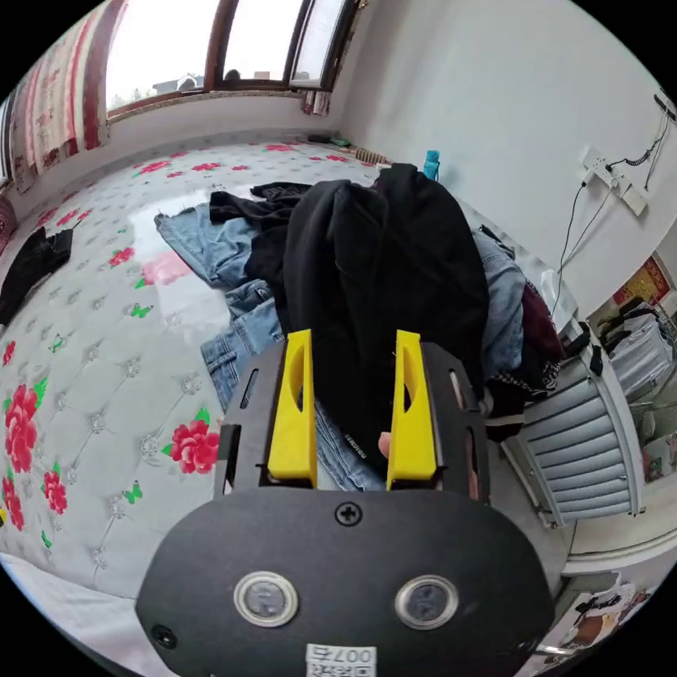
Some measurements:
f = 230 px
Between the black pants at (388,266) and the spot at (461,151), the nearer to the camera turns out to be the black pants at (388,266).
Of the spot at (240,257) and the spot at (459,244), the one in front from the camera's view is the spot at (459,244).
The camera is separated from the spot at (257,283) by 13.5 inches.
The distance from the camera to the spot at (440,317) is 10.1 inches.
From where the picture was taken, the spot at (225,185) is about 24.7 inches away.
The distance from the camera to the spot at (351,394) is 9.9 inches.
